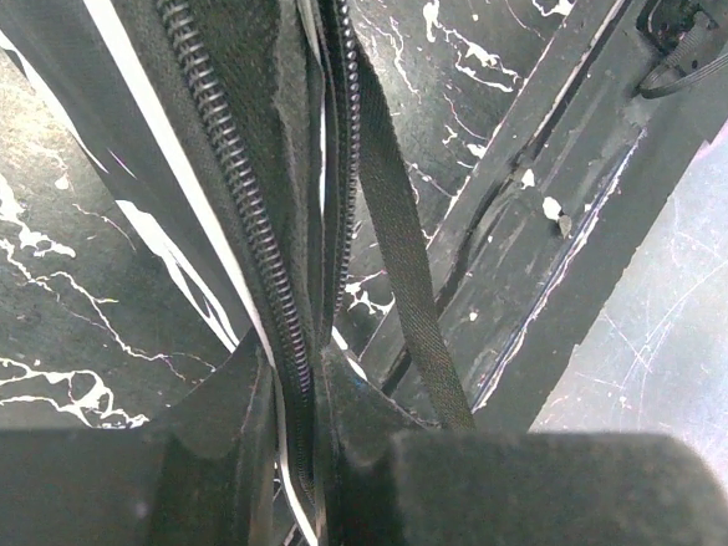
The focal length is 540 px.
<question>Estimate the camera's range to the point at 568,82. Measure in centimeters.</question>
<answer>36.7 centimeters</answer>
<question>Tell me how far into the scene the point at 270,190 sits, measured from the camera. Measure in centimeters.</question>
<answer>9.2 centimeters</answer>
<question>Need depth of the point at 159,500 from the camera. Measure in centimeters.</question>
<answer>4.1 centimeters</answer>
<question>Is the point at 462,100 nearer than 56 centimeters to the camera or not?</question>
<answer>Yep</answer>
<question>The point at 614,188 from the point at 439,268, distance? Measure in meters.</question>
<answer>0.145 meters</answer>
